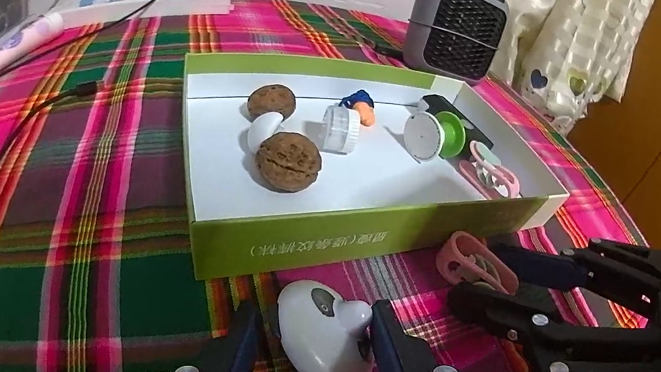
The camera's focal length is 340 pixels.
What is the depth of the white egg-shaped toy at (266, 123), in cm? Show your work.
Real size: about 2.4 cm
Edge pixels: (247, 143), (279, 112)
Size in the image = sqrt((279 - 247)^2 + (143 - 112)^2) = 45 px
Distance from the camera = focal length * real size / size in the image = 340 * 2.4 / 45 = 18.1 cm
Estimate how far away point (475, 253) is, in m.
0.16
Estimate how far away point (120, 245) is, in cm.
13.1
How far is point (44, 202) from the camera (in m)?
0.13
